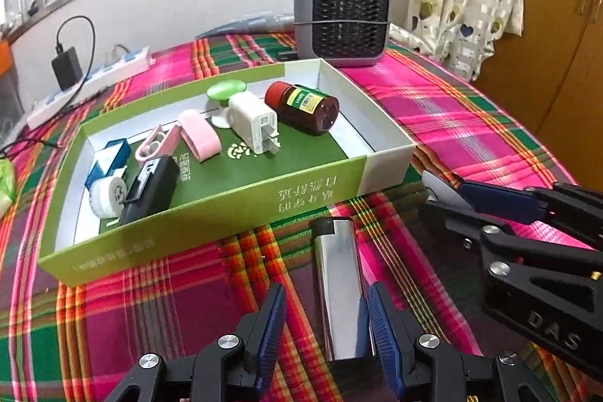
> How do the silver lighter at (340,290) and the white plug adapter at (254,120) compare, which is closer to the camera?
the silver lighter
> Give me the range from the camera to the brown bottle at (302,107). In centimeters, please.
18.7 centimeters
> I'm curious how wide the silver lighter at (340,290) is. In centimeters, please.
2.4 centimeters
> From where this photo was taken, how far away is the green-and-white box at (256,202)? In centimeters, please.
13.4 centimeters
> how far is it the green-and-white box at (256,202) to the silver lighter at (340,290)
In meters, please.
0.060 meters
